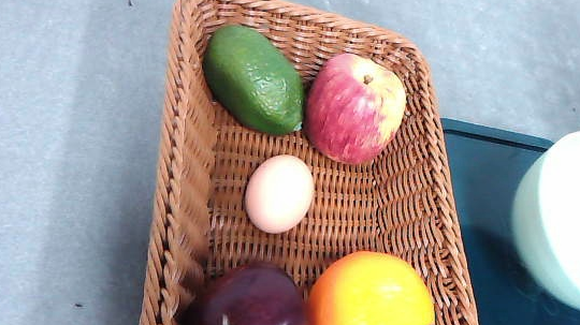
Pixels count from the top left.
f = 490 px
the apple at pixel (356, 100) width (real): 7 centimeters.
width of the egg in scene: 5 centimeters.
